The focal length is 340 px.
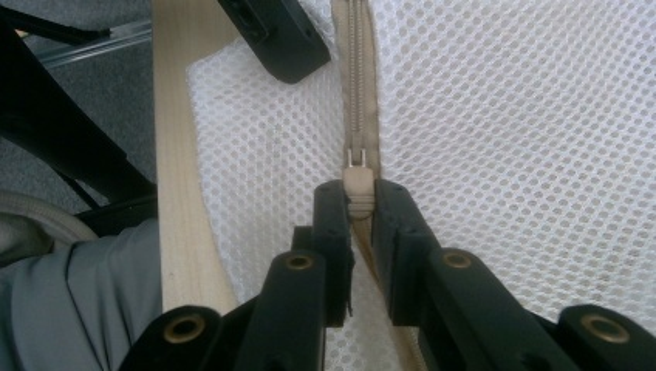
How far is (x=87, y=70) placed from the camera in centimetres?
104.8

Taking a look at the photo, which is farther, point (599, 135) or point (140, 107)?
point (140, 107)

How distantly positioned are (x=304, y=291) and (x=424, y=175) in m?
0.092

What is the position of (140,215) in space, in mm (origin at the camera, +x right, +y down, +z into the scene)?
(-181, 28, 324)

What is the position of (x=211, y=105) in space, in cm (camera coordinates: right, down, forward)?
(-5.5, -3.9, 16.0)

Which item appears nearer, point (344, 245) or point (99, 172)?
point (344, 245)

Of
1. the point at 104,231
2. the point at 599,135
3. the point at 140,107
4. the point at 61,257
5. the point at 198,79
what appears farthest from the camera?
the point at 140,107

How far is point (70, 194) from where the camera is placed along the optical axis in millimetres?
920

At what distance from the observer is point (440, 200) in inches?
5.27

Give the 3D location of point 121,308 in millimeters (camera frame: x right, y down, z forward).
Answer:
(-120, 72, 195)

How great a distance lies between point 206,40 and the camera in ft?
0.610

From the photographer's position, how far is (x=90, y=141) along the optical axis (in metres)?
0.299

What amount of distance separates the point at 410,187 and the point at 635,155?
89 mm

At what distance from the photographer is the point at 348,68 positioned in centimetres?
13.4

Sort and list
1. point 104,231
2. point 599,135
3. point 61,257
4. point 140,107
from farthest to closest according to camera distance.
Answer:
point 140,107, point 104,231, point 61,257, point 599,135

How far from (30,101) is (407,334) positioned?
29.2 centimetres

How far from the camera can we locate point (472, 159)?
0.458ft

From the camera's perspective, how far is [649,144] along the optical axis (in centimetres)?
13.1

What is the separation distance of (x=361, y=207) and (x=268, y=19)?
0.082 metres

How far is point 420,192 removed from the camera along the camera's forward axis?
0.131 m

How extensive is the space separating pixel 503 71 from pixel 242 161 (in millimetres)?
120

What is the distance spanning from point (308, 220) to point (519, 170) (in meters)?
0.088

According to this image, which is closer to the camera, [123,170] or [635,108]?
[635,108]
